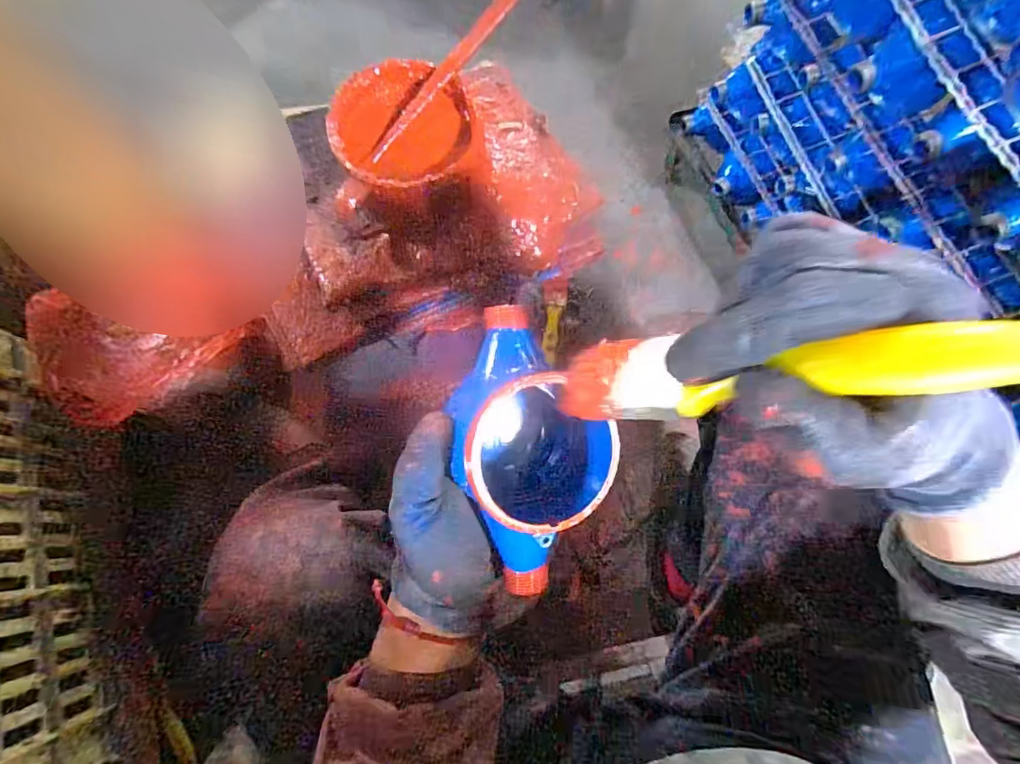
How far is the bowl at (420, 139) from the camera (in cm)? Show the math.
Endpoints: (325, 123), (470, 123)
Real size ≈ 14.4 cm
Size in pixels = 470 - 325 = 145 px
Focal length ≈ 510 px
Depth = focal length × real size / size in pixels = 510 × 14.4 / 145 = 50.6 cm
